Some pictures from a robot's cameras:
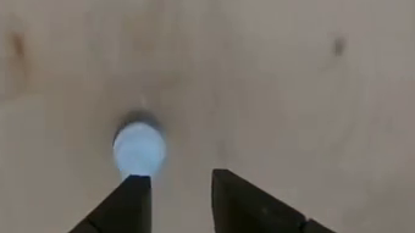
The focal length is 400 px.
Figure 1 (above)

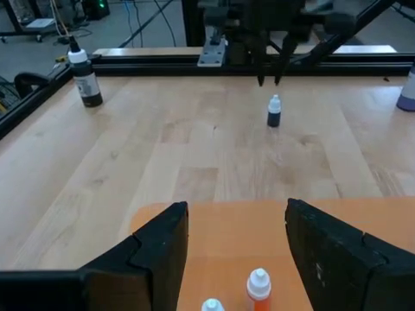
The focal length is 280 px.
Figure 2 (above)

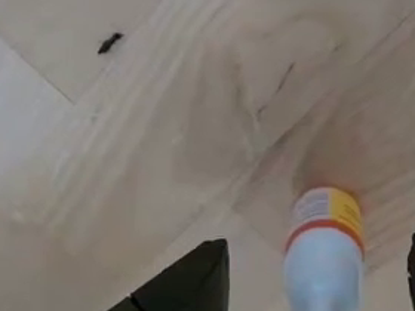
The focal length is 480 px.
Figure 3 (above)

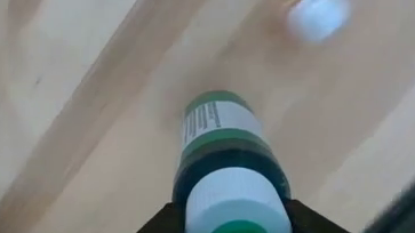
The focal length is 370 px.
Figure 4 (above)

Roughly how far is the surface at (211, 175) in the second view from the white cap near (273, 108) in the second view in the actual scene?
Approx. 14.4 cm.

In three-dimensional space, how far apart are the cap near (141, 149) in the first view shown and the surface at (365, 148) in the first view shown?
Approx. 9.4 cm.

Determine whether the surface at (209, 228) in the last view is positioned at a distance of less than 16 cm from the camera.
Yes.

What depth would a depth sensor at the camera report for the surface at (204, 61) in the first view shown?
Approx. 15.9 cm.

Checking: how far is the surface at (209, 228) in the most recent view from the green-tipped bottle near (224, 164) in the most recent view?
Approx. 2.1 cm.

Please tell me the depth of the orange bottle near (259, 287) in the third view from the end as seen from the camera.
Approx. 19.7 cm.

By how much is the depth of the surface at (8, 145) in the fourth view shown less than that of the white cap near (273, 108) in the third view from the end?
21.3 cm.

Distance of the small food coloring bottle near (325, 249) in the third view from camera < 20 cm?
Yes.

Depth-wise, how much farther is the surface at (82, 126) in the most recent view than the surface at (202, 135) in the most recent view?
Approx. 7.9 cm.

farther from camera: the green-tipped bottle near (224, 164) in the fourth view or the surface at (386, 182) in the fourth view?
The surface at (386, 182) in the fourth view.

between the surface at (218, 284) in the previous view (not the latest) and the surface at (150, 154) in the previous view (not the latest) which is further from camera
The surface at (150, 154) in the previous view (not the latest).

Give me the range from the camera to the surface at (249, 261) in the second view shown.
Approx. 25.5 cm.

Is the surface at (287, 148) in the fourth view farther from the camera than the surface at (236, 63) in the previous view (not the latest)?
Yes.

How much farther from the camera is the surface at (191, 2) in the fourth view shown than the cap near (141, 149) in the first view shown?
4.0 cm.

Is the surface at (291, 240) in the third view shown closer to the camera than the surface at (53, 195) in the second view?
Yes.

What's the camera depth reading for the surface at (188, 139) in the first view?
Approx. 16.4 cm.

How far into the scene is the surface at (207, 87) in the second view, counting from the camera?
Approx. 53.8 cm.

